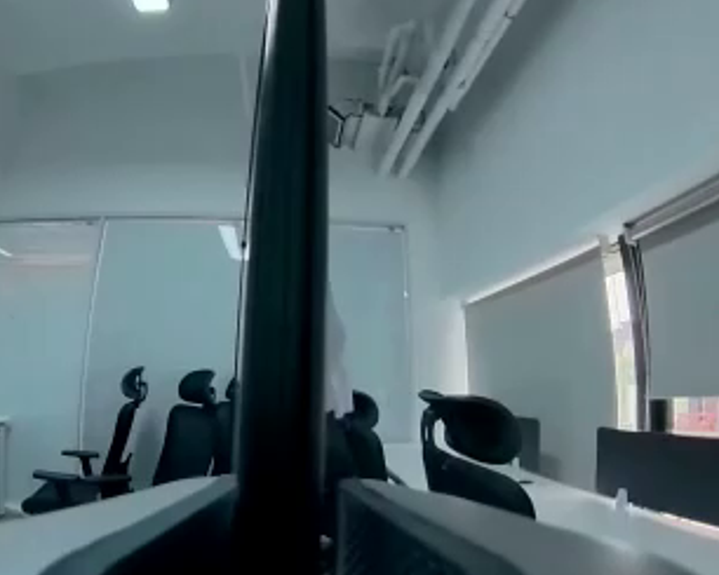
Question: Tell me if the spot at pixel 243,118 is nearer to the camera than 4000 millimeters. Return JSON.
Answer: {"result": true}

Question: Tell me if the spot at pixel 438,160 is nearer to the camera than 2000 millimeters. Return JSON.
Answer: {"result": false}

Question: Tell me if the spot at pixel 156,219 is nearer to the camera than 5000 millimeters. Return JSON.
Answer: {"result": true}

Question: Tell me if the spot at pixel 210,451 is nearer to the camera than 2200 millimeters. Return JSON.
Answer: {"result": true}

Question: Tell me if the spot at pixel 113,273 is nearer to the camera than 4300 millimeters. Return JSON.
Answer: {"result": true}

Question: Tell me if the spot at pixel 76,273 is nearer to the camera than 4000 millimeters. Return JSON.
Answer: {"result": true}

